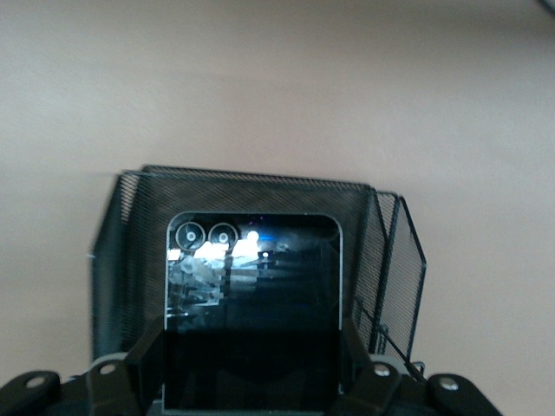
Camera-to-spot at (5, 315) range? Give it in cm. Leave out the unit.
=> 33.4
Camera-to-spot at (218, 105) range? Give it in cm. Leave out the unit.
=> 33.1
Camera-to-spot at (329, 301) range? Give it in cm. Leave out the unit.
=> 14.7
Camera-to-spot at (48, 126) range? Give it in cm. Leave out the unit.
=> 30.9
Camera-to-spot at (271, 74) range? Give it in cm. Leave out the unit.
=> 33.4
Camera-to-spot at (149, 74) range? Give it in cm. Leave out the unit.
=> 31.5
